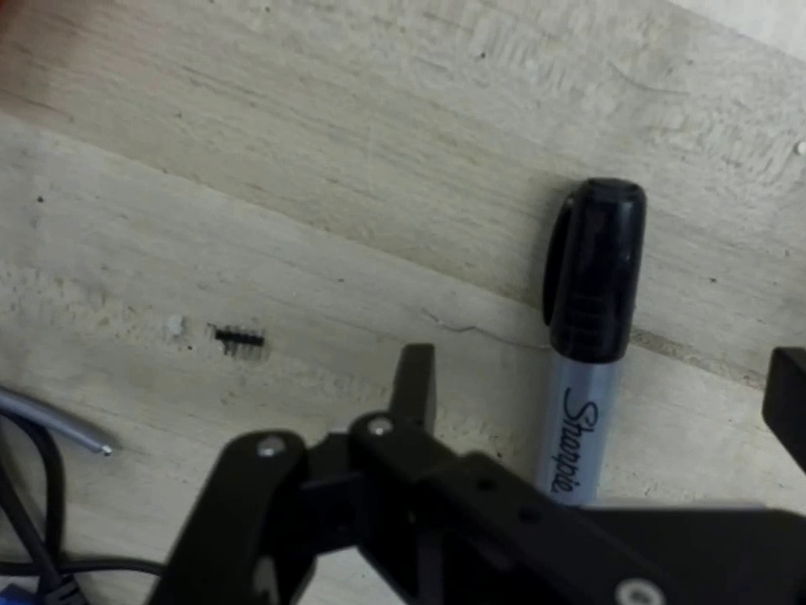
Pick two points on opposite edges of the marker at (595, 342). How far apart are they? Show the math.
Actual span ≈ 2.2 cm
Edge pixels: (550, 336), (626, 346)
Span in the image = √((626 - 550)² + (346 - 336)²) = 77 px
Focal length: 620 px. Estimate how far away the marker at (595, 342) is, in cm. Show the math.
Depth = focal length × actual span / span in the image = 620 × 2.2 / 77 = 17.7 cm
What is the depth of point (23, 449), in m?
0.221
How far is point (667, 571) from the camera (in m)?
0.083
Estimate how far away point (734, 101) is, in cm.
16.9
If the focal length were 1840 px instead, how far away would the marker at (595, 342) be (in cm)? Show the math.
Depth = focal length × actual span / span in the image = 1840 × 2.2 / 77 = 52.6 cm
